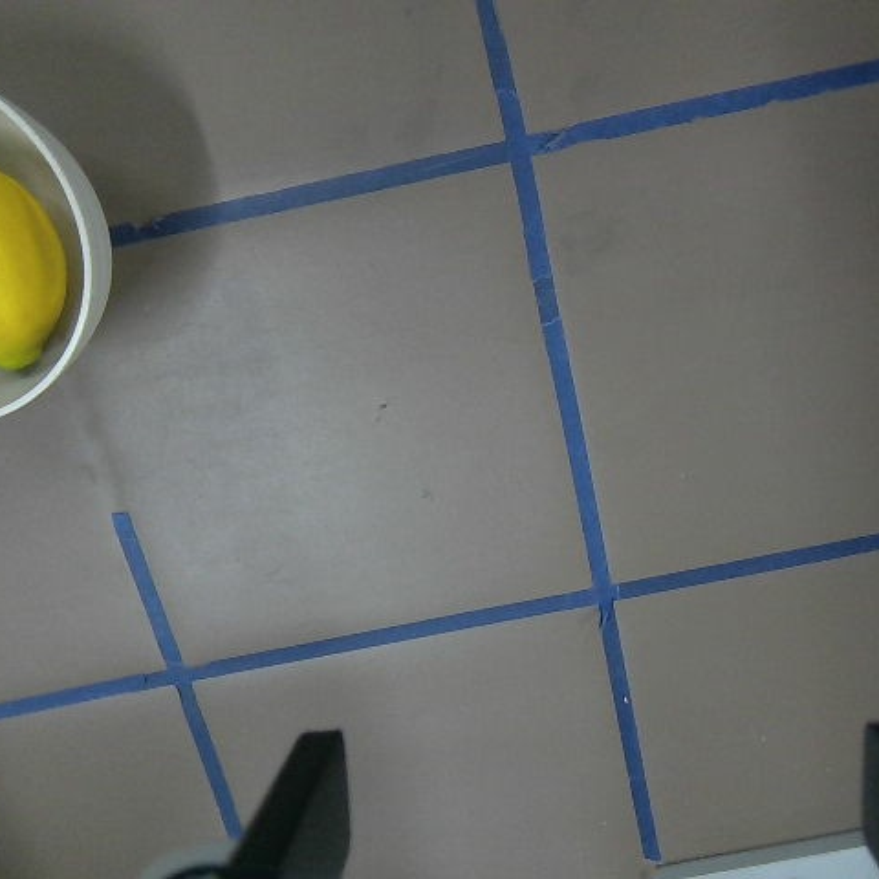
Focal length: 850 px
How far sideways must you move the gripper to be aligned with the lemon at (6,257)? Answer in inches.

9.5 in to the left.

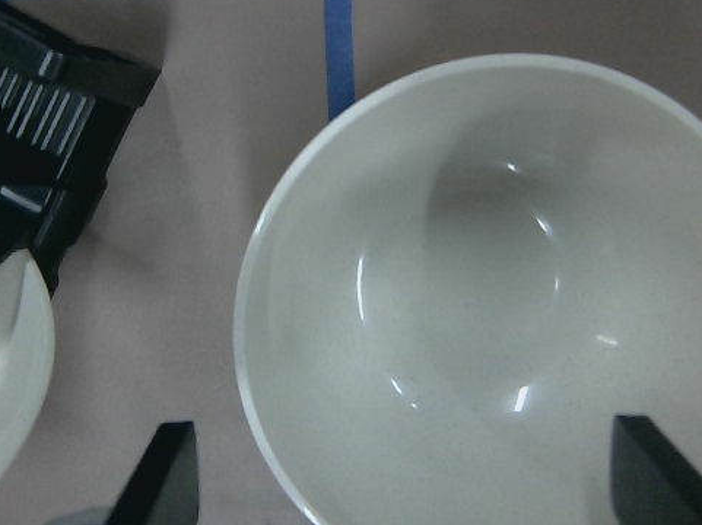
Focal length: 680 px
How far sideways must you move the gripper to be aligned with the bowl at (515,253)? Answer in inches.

1.9 in to the right.

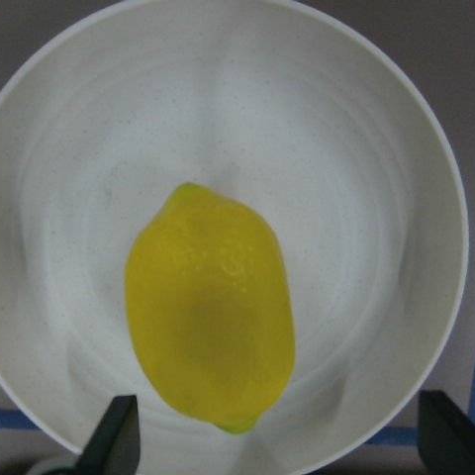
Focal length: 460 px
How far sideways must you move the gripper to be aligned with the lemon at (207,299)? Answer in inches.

0.9 in to the left.

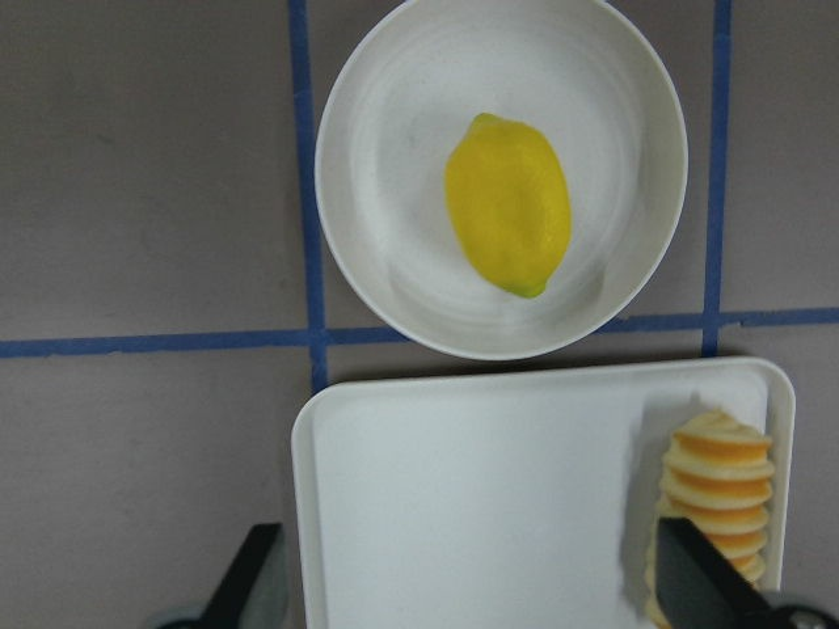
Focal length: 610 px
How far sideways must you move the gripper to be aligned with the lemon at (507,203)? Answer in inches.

1.1 in to the right.

